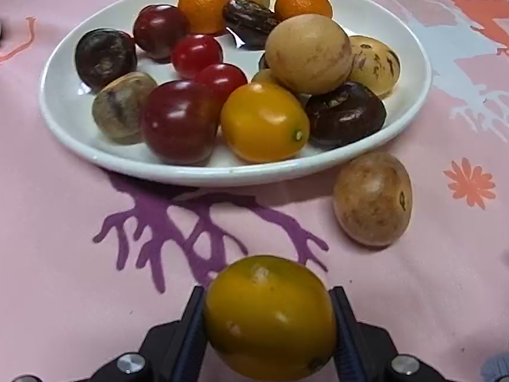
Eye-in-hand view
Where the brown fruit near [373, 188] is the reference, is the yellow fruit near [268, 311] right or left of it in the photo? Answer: left
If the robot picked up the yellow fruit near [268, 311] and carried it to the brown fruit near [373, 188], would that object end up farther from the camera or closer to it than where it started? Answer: farther
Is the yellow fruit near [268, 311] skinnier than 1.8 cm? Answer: no
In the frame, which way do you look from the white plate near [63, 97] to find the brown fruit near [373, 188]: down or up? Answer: down
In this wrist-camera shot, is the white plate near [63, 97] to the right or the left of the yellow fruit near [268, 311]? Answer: left
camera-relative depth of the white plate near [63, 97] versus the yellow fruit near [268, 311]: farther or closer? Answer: farther
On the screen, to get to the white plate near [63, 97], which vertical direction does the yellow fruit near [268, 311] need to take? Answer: up
